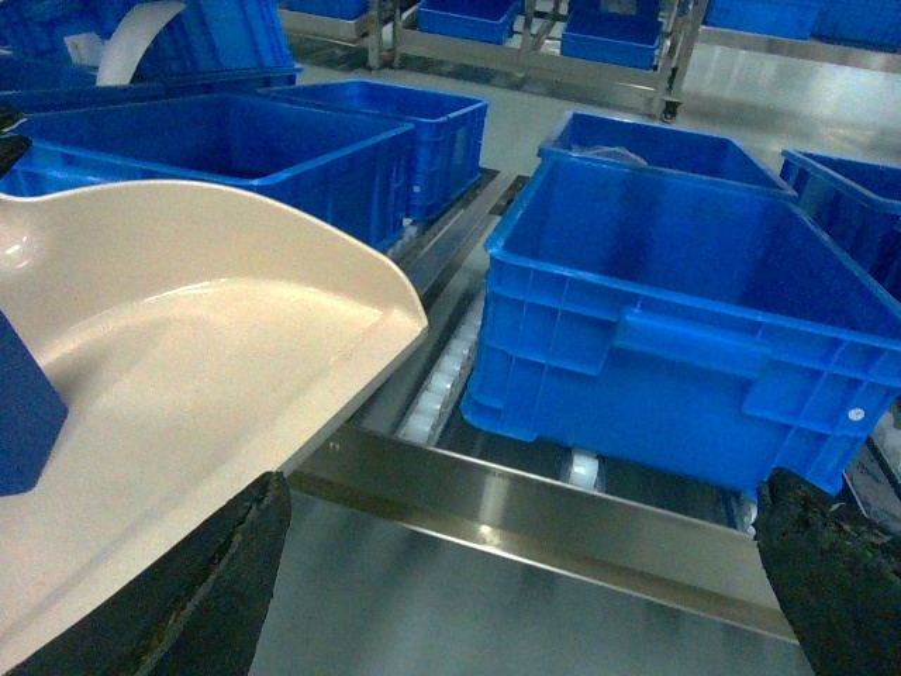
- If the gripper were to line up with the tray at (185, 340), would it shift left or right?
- left
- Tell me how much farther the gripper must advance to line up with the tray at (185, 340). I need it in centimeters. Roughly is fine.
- 16 centimeters
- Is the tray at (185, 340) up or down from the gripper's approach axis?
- down
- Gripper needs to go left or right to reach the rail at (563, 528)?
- right
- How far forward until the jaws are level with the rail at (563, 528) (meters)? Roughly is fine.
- 0.23 meters
